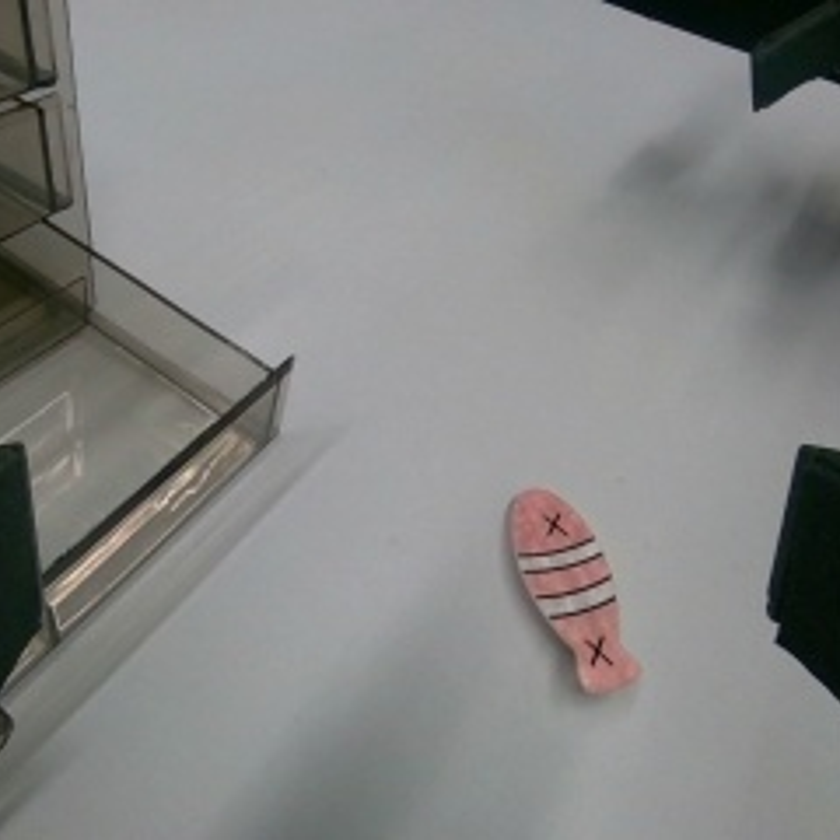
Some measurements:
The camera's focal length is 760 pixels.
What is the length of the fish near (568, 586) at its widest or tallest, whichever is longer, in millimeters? Roughly 54 millimeters.
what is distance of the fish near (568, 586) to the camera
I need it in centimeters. 18.4 centimeters or so.
